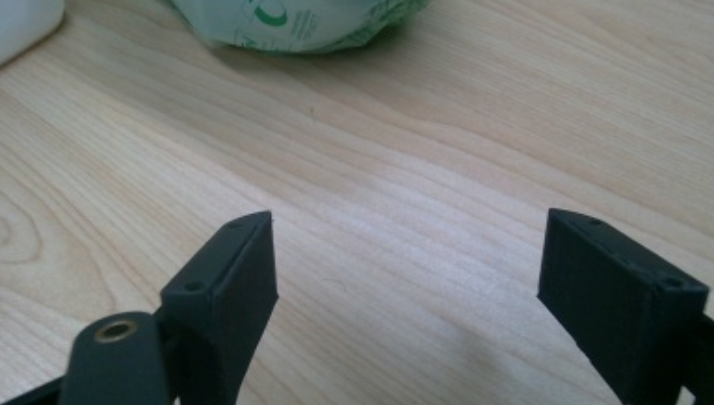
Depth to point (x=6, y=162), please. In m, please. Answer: roughly 0.159 m
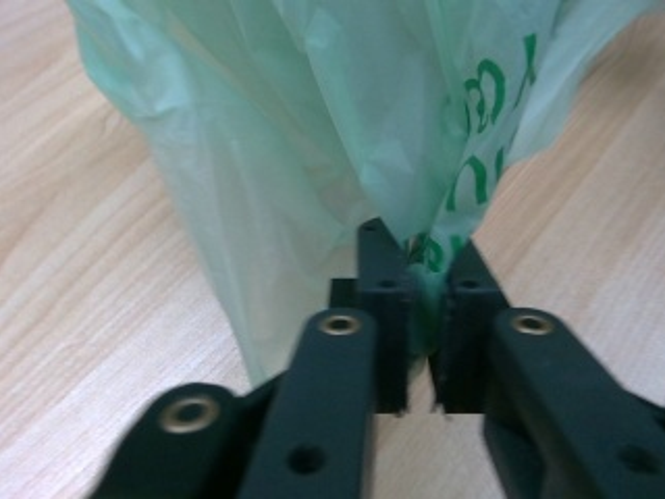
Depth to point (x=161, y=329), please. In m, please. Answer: roughly 0.165 m
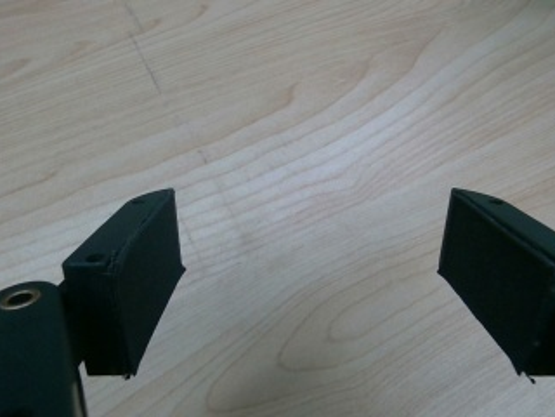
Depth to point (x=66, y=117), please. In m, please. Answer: roughly 0.203 m
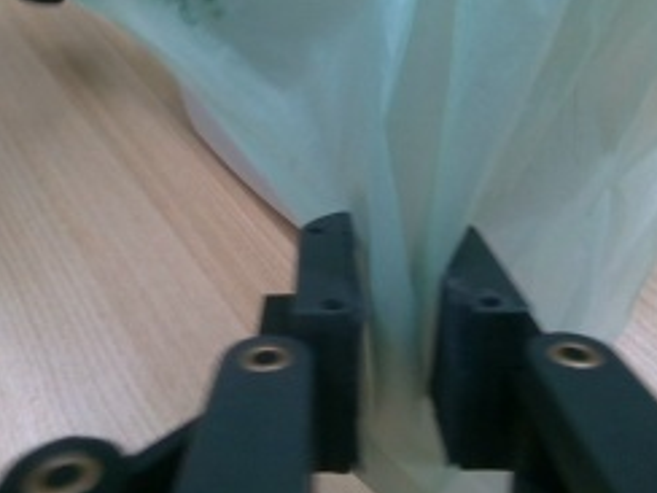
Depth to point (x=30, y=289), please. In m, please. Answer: roughly 0.175 m
